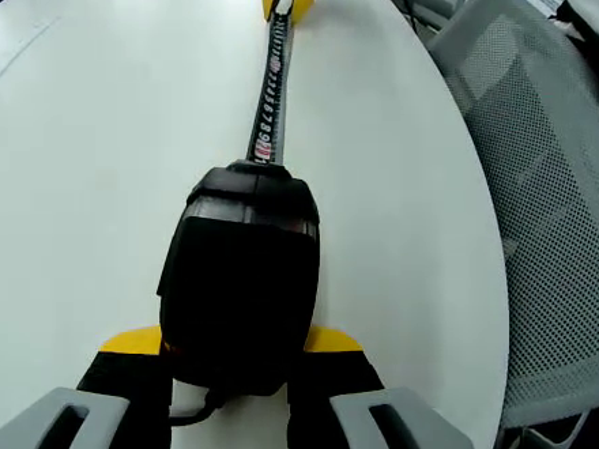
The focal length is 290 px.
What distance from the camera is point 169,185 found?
0.172 m

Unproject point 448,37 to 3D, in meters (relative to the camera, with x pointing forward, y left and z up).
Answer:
(0.287, -0.215, 0.234)

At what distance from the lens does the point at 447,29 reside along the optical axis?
0.283 m

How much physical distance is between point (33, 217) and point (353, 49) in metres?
0.349

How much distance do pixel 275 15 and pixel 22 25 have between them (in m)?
0.521

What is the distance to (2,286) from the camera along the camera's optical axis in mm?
114

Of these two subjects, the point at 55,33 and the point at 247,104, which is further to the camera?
the point at 55,33

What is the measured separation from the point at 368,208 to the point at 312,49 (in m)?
0.189

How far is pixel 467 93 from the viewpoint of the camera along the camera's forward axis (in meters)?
0.291

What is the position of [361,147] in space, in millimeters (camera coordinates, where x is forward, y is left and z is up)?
(214, -49, 58)

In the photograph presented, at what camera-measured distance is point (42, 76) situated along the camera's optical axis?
0.643 feet

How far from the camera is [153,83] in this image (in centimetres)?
21.0

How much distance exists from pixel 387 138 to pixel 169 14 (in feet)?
1.030

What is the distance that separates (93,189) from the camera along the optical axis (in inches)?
6.26

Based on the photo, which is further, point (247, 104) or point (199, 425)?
point (247, 104)

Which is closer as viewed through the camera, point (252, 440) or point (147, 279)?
point (252, 440)

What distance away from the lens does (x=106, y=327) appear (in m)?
0.128

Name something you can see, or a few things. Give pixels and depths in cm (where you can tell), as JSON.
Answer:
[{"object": "blade", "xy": [274, 94], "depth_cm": 20.9}, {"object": "case", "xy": [241, 260], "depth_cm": 6.9}, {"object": "grey mesh chair", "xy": [547, 135]}]
